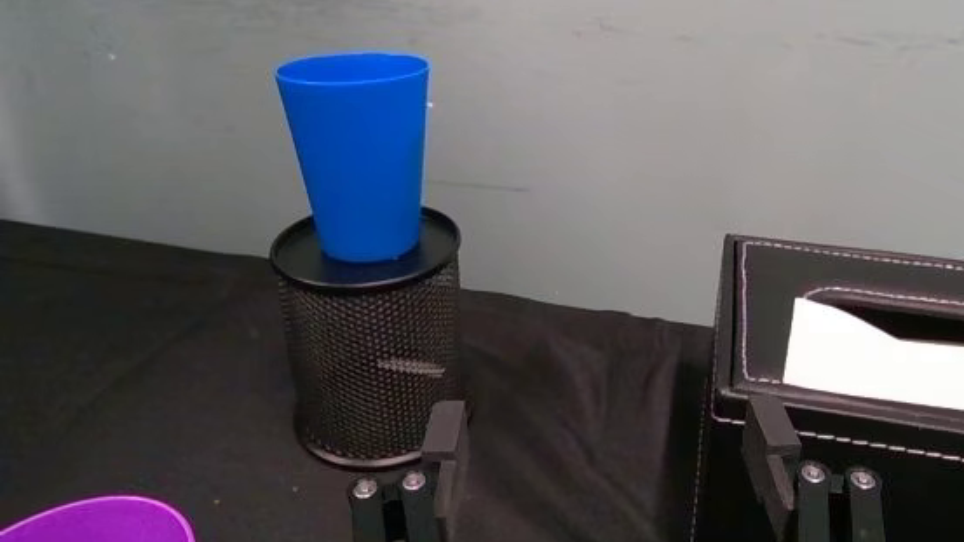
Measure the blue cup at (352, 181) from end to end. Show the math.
Real size ≈ 9.5 cm
Opposite edges: (352, 54), (352, 262)
Apparent size = 262 − 54 = 208 px
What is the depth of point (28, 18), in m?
0.808
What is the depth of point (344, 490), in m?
0.298
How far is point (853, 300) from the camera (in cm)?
28.2
